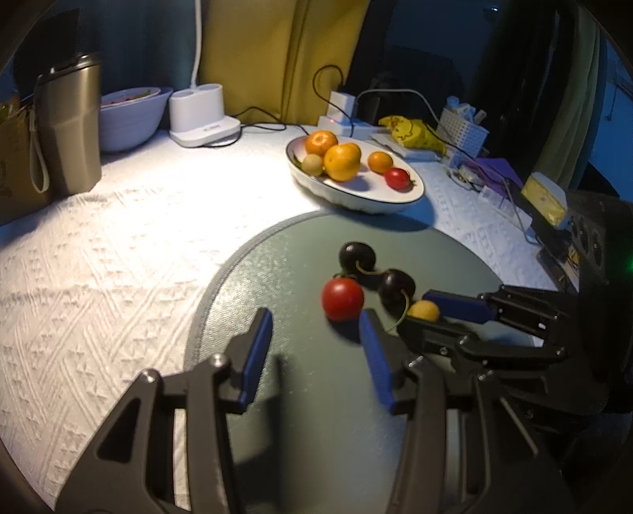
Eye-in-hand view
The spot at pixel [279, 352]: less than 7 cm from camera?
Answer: No.
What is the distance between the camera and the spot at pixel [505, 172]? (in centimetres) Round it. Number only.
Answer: 43
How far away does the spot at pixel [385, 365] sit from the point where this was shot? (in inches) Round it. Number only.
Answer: 3
